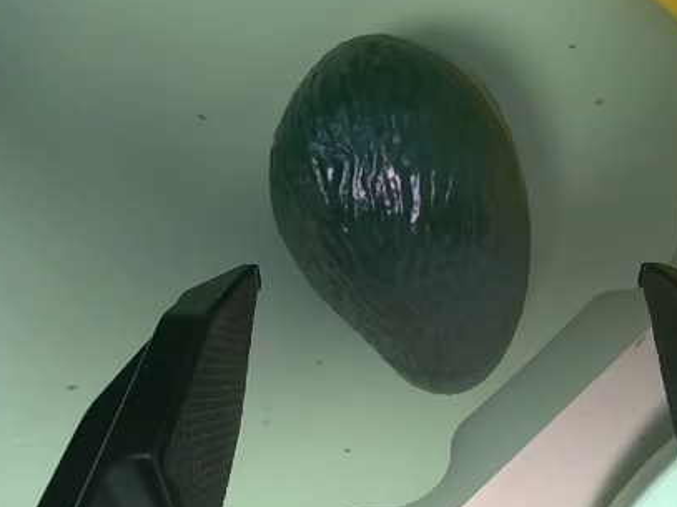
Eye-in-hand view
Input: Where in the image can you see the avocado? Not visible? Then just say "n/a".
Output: x=401, y=231
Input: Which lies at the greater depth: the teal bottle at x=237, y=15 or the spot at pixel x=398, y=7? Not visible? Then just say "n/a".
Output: n/a
